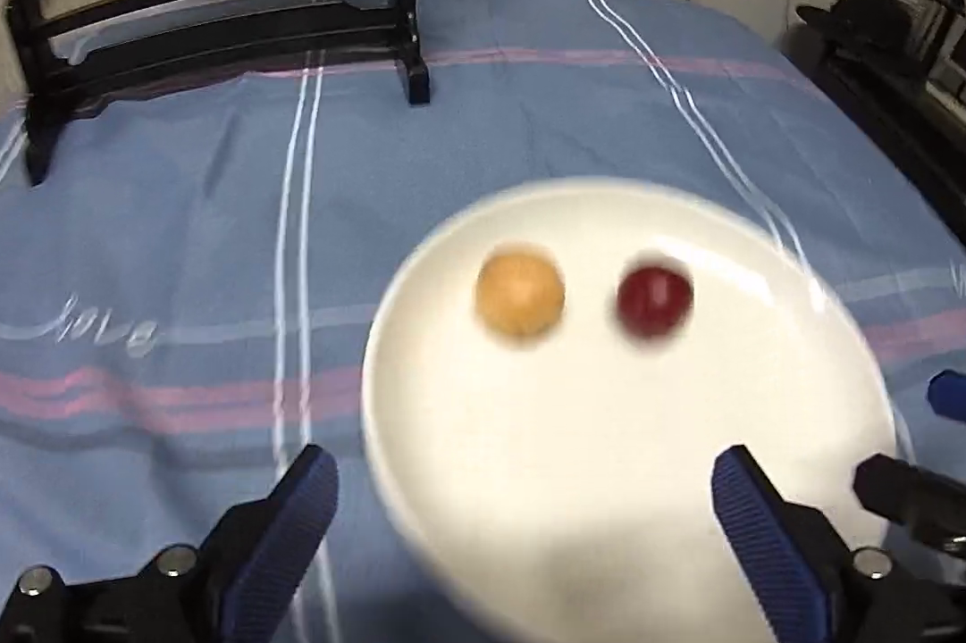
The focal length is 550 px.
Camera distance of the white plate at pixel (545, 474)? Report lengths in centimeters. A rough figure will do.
22

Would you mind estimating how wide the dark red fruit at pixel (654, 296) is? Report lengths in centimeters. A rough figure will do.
4

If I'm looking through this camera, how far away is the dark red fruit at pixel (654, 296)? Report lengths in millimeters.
254

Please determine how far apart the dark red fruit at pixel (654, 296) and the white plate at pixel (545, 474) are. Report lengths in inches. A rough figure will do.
4

